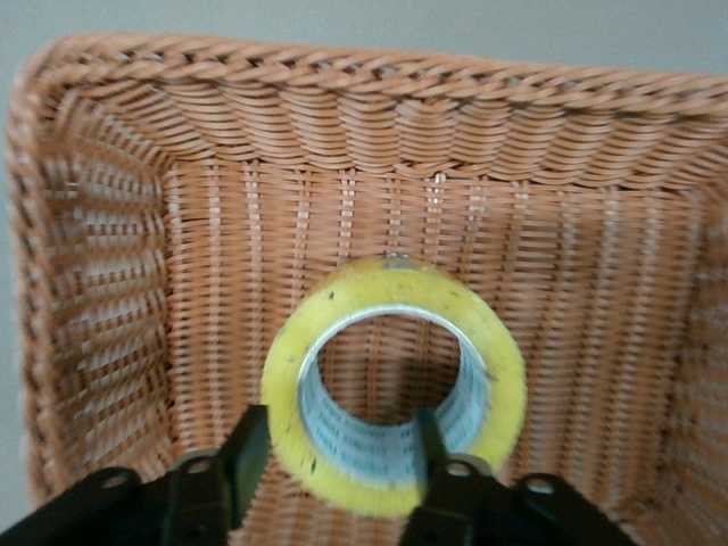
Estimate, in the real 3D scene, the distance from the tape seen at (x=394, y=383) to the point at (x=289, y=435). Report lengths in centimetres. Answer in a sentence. Going straight from the tape seen at (x=394, y=383) to the point at (x=289, y=435) covers 7.0 centimetres.
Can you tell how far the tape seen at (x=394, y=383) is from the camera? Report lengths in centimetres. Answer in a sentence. The tape seen at (x=394, y=383) lies at roughly 24.1 centimetres from the camera.
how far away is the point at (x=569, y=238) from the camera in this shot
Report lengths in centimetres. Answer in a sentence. The image puts the point at (x=569, y=238) at a depth of 22.7 centimetres.
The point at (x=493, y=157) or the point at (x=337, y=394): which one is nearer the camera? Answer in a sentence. Looking at the point at (x=493, y=157) and the point at (x=337, y=394), the camera sits closer to the point at (x=493, y=157).
